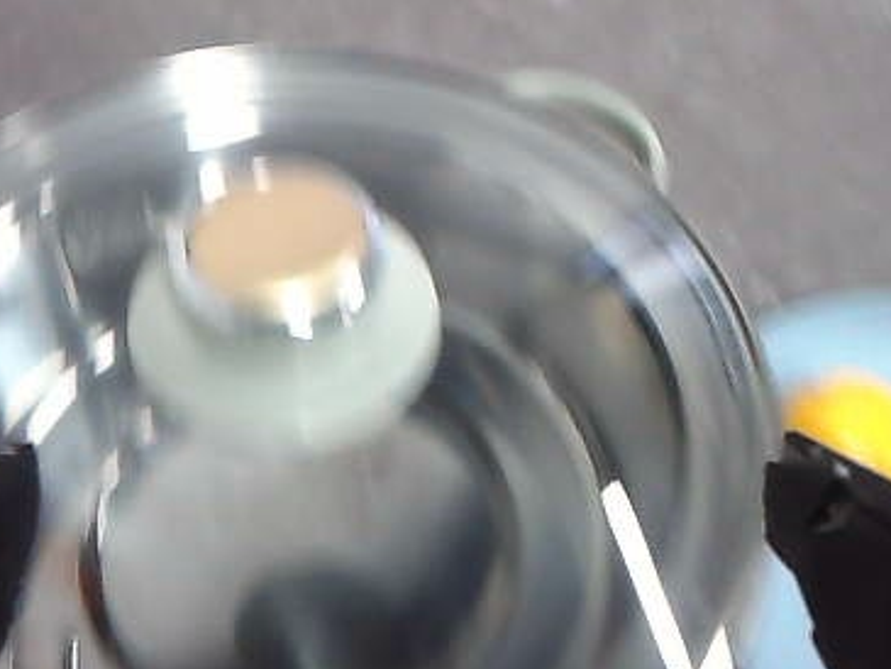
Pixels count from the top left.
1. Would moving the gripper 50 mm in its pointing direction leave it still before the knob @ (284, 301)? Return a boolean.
true
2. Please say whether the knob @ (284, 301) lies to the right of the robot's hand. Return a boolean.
false
